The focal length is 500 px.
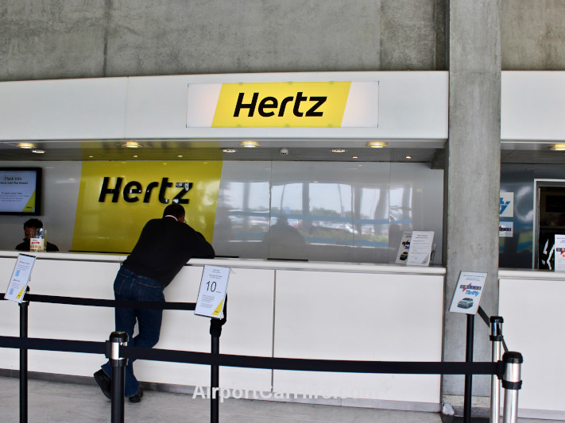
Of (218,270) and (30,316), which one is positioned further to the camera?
(30,316)

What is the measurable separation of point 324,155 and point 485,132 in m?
2.10

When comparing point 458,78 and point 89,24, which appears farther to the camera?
point 89,24

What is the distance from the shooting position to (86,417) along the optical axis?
333 centimetres

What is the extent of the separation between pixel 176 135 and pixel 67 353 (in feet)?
6.37

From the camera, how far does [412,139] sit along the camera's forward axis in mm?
3827

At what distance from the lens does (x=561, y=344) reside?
11.5 feet

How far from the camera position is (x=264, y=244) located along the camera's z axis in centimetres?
616

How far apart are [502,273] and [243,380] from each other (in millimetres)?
2047

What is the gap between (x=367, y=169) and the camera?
19.7ft

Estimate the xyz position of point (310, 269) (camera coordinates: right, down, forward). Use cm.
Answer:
(21, 43, 372)

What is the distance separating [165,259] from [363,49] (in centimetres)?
231

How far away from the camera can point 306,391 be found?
3636 mm

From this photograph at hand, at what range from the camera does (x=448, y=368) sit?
1909mm

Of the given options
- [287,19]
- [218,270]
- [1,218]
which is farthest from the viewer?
[1,218]

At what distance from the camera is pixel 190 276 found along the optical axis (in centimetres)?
384

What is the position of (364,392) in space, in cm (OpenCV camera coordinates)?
(59, 130, 357)

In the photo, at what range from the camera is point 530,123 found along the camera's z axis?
3.70 m

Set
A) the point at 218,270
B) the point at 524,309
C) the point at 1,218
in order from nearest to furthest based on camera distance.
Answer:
1. the point at 218,270
2. the point at 524,309
3. the point at 1,218

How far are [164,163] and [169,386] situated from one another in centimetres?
332

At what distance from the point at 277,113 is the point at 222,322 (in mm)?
1998

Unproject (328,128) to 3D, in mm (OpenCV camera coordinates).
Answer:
(362, -655, 3925)

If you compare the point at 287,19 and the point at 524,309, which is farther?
the point at 287,19
